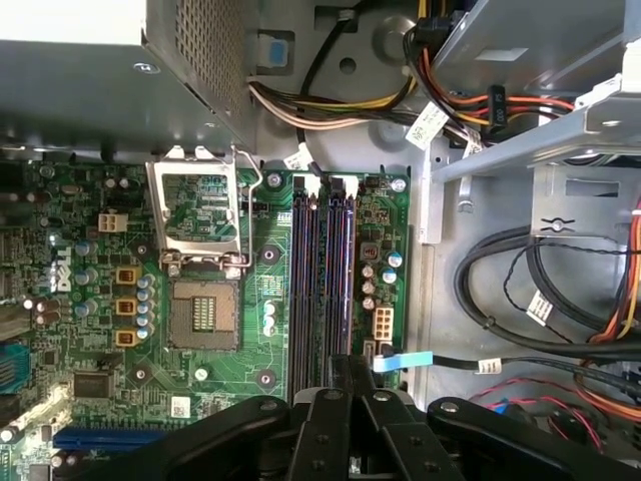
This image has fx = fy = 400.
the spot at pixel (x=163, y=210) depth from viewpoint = 21.8 centimeters
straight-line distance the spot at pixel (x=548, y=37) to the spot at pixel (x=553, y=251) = 13.7 centimeters
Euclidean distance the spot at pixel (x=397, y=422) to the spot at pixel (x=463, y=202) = 13.5 centimeters
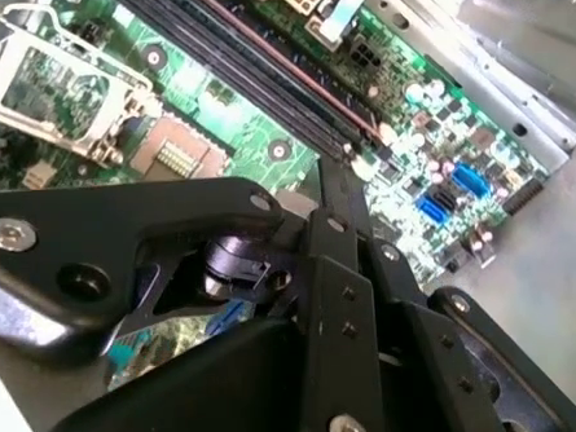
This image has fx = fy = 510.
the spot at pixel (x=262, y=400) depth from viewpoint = 7.2 centimeters
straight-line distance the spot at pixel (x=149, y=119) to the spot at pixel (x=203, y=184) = 16.6 centimeters
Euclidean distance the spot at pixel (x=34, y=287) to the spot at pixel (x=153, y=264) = 3.0 centimeters
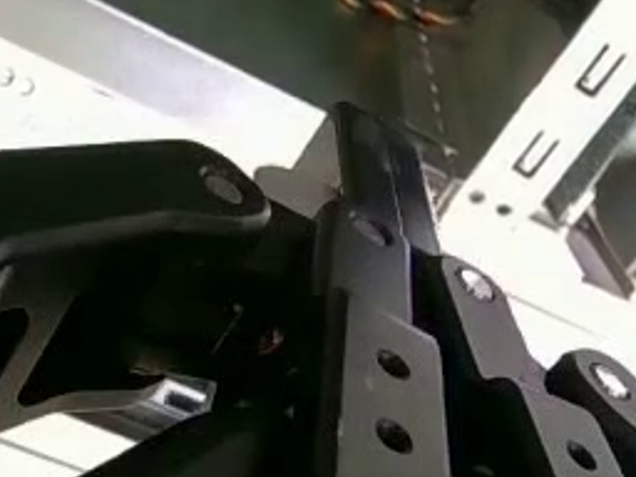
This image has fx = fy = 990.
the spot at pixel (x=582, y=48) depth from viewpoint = 19.2 centimeters
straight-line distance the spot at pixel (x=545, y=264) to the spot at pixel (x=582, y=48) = 10.8 centimeters
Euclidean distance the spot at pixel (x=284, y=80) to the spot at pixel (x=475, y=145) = 4.9 centimeters
